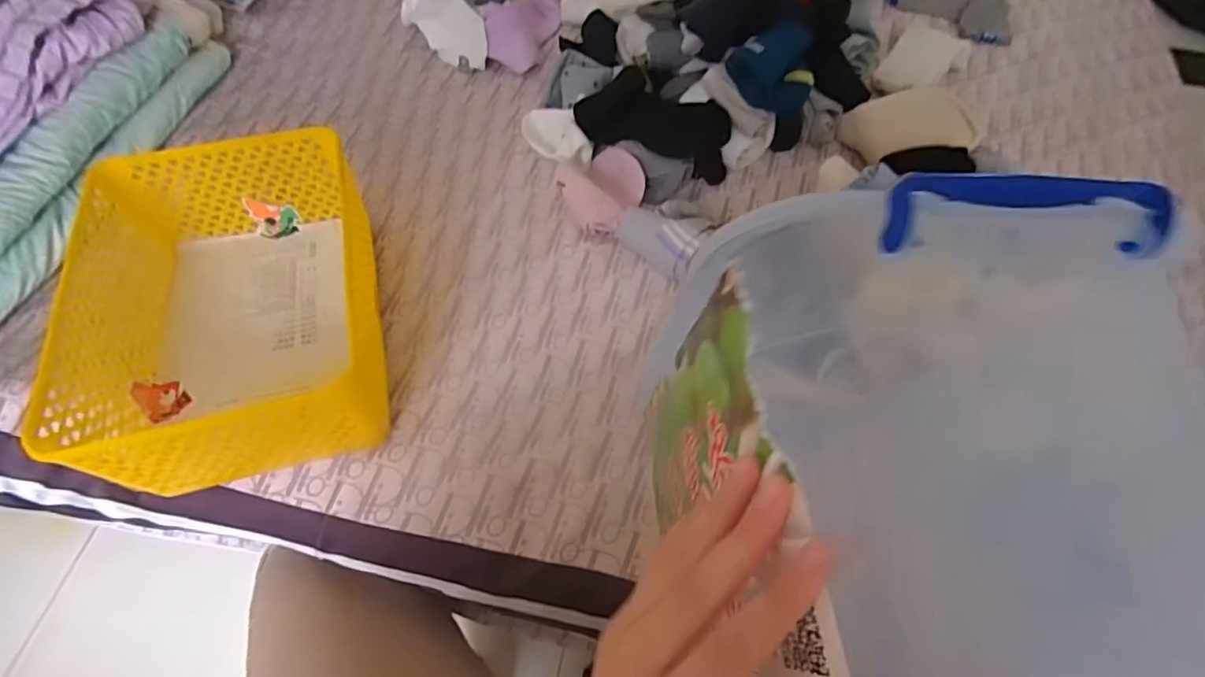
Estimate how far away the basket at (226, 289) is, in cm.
49.2
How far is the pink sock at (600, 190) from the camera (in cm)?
60.6
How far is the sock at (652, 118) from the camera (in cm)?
62.9
